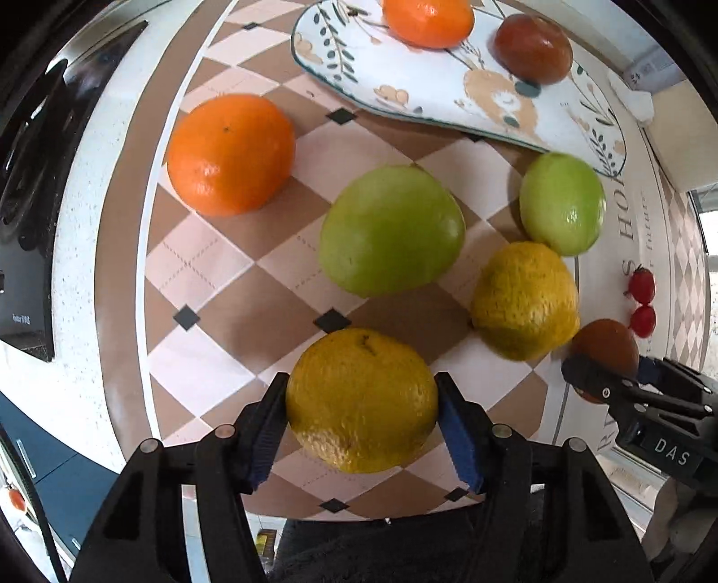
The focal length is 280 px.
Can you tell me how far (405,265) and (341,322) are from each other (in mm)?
55

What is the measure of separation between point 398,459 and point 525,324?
0.072 m

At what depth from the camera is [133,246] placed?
4.99 inches

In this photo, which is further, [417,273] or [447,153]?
[447,153]

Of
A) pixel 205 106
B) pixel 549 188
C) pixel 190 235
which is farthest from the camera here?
pixel 190 235

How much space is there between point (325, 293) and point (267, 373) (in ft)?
0.172

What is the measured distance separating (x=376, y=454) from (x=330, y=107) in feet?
0.584

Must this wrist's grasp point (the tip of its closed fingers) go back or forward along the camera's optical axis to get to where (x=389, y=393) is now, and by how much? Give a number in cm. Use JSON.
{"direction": "back", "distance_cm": 4.4}

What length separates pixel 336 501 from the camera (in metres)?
0.143

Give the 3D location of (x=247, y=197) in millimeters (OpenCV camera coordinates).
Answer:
(-49, -46, 105)

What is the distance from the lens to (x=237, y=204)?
0.105 m

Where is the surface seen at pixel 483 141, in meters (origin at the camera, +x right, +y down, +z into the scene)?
(0.079, -0.104, 0.141)

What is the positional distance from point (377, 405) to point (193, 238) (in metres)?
0.130

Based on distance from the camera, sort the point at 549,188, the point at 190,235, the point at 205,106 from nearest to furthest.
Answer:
the point at 205,106
the point at 549,188
the point at 190,235

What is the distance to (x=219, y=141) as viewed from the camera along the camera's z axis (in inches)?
3.35

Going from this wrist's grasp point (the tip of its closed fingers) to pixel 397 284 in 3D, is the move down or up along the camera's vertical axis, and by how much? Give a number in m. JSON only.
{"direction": "up", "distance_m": 0.043}

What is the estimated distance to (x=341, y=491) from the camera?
143mm

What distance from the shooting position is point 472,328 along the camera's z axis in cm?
14.5

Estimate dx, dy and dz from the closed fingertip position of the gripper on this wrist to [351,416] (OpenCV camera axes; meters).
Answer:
(-0.003, 0.001, -0.047)

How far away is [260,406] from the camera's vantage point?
0.086 m

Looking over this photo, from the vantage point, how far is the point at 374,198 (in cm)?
9.3

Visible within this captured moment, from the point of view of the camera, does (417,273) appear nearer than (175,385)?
Yes

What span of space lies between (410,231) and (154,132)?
0.191m

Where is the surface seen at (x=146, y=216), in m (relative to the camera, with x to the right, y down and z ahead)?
(-0.134, -0.055, 0.127)

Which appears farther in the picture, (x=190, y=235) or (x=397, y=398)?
(x=190, y=235)

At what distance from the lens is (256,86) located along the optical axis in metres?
0.129

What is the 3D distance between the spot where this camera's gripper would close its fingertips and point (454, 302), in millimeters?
63
